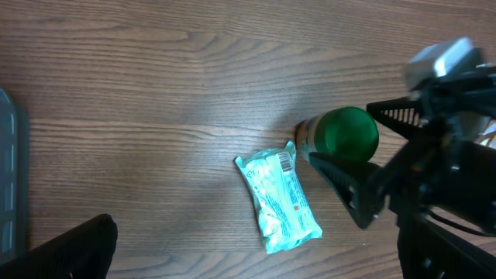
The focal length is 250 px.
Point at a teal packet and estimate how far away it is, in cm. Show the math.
Pixel: (288, 225)
Edge pixels: (263, 150), (294, 247)
Size in the image = sqrt((294 - 263)**2 + (247 - 150)**2) = 102 px
True size ~ 12.6 cm
Distance = focal length * true size / size in the image = 250 * 12.6 / 102 = 30.9 cm
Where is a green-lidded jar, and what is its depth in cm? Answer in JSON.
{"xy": [338, 134], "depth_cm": 26.6}
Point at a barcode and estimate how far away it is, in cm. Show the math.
Pixel: (283, 156)
Edge pixels: (283, 153), (287, 171)
Size in the image = sqrt((287 - 283)**2 + (171 - 153)**2) = 18 px
True size ~ 2.4 cm
Distance = focal length * true size / size in the image = 250 * 2.4 / 18 = 33.3 cm
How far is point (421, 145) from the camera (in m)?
0.19
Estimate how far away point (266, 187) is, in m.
0.31
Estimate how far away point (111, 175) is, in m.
0.30
